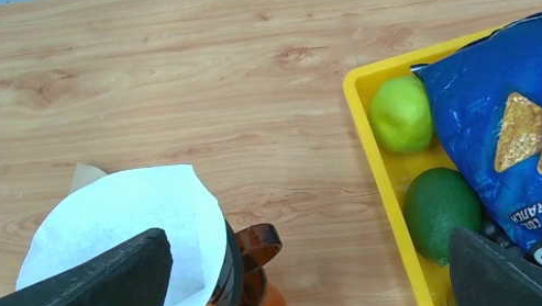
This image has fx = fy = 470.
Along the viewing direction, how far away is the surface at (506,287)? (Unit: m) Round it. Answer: 0.10 m
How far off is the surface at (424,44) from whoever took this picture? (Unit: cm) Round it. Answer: 52 cm
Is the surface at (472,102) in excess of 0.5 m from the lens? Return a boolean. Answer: False
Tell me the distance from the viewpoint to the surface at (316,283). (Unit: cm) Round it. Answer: 43 cm
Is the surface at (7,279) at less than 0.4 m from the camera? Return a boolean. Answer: False
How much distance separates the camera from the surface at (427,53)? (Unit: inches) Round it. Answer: 17 in
